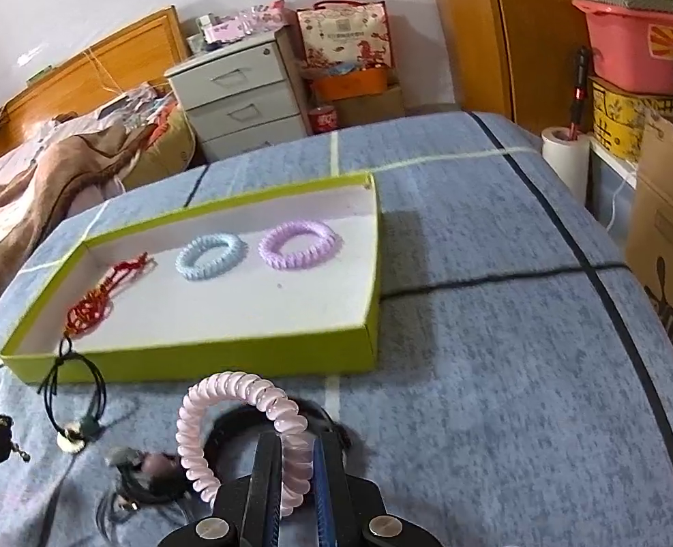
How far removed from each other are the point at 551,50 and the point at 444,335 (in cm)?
101.3

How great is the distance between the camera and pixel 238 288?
0.899 ft

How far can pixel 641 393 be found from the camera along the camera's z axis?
153 millimetres

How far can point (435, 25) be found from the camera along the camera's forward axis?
5.043 feet

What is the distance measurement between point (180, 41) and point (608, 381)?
1.873 metres

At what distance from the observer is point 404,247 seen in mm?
271

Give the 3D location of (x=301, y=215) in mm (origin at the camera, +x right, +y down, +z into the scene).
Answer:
(-26, -44, 317)

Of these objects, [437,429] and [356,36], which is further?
[356,36]

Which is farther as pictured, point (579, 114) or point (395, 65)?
point (395, 65)

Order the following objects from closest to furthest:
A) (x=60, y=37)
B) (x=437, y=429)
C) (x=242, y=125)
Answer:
(x=437, y=429), (x=242, y=125), (x=60, y=37)

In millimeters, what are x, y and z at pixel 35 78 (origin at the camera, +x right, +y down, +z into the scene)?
(-1459, -1081, 1565)

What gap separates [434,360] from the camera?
0.197 m

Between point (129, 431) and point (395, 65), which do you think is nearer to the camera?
point (129, 431)

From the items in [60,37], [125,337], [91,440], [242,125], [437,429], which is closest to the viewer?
[437,429]

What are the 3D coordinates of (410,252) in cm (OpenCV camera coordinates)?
(4.7, -1.4, 26.5)

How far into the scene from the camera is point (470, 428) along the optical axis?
0.164m

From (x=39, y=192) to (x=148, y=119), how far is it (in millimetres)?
698

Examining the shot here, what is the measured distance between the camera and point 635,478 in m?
0.124

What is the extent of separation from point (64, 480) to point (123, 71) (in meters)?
1.896

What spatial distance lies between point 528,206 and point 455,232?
0.209ft

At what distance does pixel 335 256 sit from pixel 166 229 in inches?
6.22

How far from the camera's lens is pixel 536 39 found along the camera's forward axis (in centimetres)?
84.4

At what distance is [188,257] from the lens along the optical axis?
31.4cm
